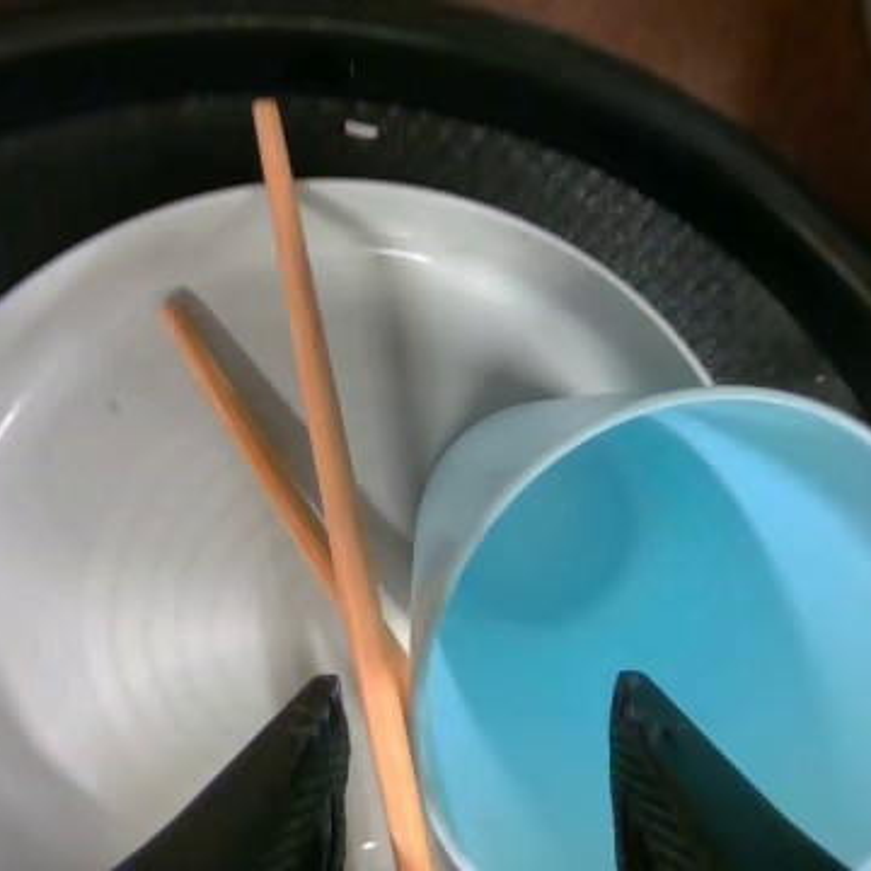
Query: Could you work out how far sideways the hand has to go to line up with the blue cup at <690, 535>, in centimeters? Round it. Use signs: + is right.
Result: 4
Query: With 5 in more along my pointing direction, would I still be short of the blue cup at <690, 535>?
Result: Nope
